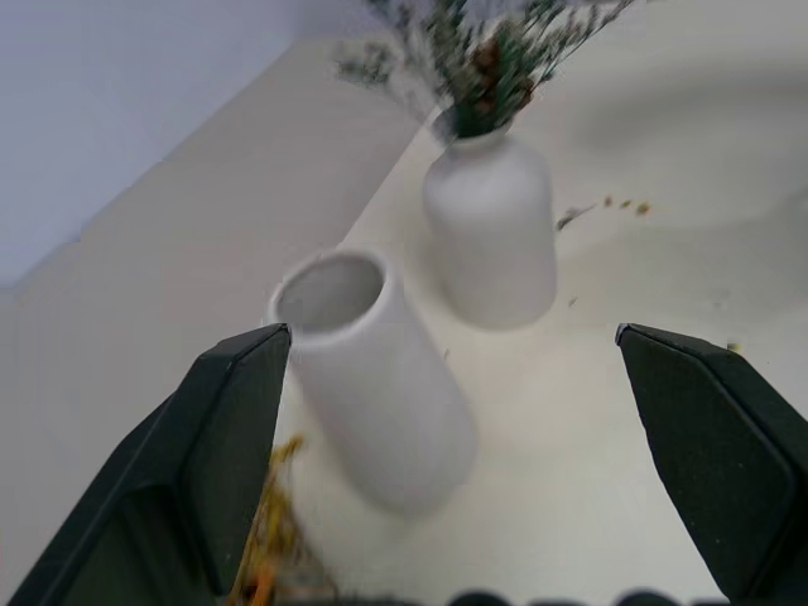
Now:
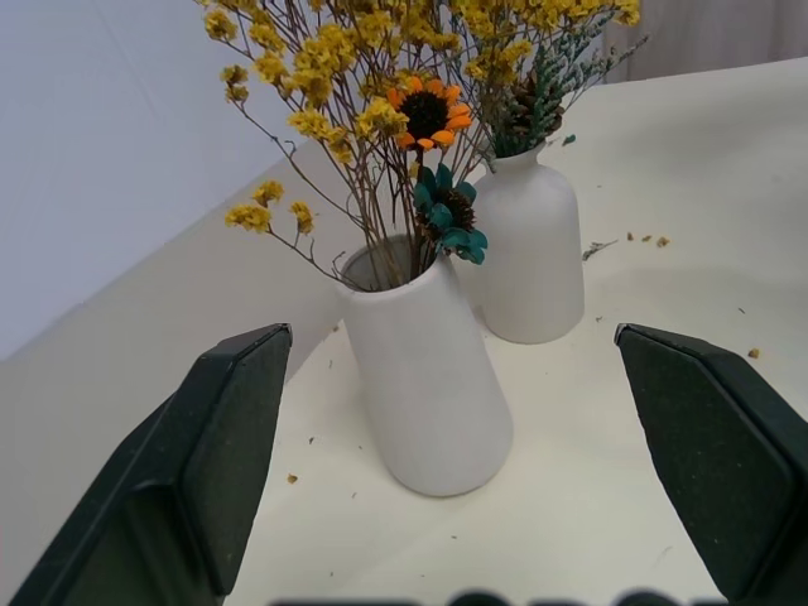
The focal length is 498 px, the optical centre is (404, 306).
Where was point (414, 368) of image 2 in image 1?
[368, 402]
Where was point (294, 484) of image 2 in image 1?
hidden
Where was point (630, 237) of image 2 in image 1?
[608, 203]
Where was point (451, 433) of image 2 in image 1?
[414, 456]
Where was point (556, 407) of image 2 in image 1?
[527, 404]
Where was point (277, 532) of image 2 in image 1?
hidden
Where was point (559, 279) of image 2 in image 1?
[531, 265]
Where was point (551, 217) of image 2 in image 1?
[521, 203]
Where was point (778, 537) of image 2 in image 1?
on the gripper
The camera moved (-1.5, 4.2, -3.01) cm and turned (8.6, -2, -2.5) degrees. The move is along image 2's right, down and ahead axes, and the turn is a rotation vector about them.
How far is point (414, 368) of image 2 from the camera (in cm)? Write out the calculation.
In image 1: (368, 402)
Lens distortion: small
Corrected for the turn = (368, 402) rotated by (-8.6, 2, 2.5) degrees = (378, 481)
Parallax in y = 481 − 368 = 113 px
Pixels from centre = 481 − 306 = 175 px
Depth = (focal length × move down − pixels from centre × move ahead) / parallax = (498 × 4.2 − 175 × (-3.01)) / 113 = (2091.6 − (-526.75)) / 113 = 2618.35 / 113 = 23.2 cm
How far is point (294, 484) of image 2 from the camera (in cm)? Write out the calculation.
In image 1: hidden, so can't triangulate
Depth ≈ 32.2 cm
